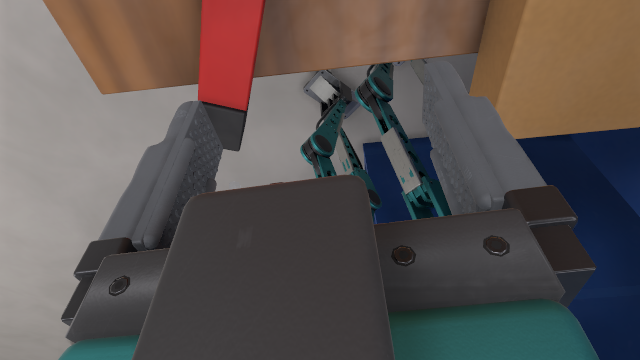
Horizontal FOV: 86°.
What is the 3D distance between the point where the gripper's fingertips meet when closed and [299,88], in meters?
1.156

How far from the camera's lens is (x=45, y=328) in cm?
269.0

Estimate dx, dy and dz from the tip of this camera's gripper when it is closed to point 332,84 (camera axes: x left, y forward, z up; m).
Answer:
(-0.047, 1.075, 0.308)

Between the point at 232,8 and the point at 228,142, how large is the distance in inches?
4.05

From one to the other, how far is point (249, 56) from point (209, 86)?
0.039 metres

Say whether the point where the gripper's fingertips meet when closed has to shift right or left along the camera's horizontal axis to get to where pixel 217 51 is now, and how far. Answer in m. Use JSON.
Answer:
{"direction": "left", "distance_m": 0.066}

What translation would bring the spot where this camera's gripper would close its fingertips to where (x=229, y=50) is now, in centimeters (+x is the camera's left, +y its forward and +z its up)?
(5.8, 7.4, 5.4)

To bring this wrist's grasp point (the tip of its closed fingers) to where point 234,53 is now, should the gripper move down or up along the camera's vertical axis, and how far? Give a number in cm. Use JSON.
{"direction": "up", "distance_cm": 5.3}

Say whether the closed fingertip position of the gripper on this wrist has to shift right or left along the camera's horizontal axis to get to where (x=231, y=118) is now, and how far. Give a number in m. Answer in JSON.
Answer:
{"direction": "left", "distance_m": 0.065}

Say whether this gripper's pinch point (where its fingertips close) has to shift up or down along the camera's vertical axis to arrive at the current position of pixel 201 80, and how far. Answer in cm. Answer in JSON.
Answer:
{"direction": "up", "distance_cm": 3.9}

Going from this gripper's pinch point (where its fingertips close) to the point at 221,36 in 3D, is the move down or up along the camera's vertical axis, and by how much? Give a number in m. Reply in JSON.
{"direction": "up", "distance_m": 0.061}

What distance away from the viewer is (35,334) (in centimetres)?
276.5

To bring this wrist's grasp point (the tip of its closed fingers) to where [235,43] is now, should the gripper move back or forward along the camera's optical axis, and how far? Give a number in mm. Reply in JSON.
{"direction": "forward", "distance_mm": 71}

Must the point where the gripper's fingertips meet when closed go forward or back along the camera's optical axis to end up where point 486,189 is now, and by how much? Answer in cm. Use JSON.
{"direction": "back", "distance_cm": 6.5}

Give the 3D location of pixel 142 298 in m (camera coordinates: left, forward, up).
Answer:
(0.037, 0.072, -0.025)

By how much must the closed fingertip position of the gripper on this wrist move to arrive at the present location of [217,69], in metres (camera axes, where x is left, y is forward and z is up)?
(0.068, 0.084, 0.045)

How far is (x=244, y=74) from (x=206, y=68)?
26 millimetres

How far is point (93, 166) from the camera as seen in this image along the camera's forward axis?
1514 mm

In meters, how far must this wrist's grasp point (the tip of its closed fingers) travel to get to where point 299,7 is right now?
0.129

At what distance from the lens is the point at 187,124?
13.7 centimetres
